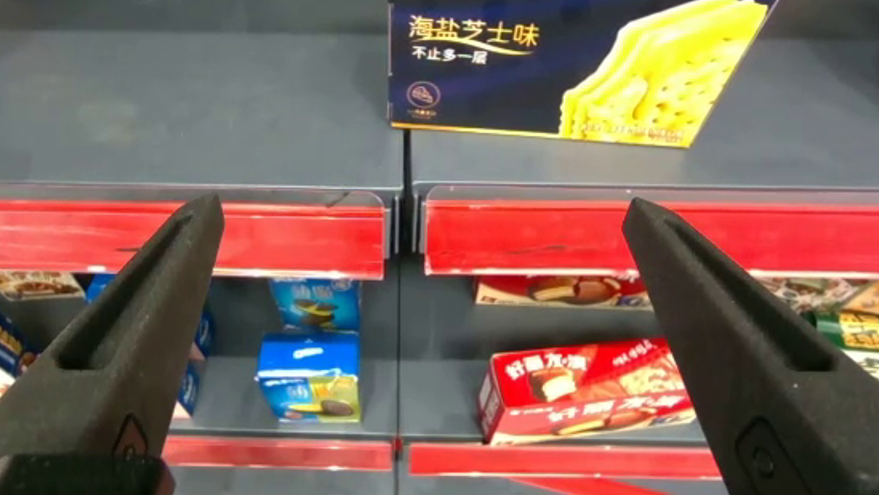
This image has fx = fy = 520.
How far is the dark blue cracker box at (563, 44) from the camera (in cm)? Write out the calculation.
Real size ≈ 15.7 cm
Endpoints: (389, 44), (751, 44)
Size in pixels = 751 − 389 = 362 px
Depth = focal length × real size / size in pixels = 520 × 15.7 / 362 = 22.6 cm
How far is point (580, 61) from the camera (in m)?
0.240
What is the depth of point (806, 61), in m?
0.317
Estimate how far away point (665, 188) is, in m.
0.255
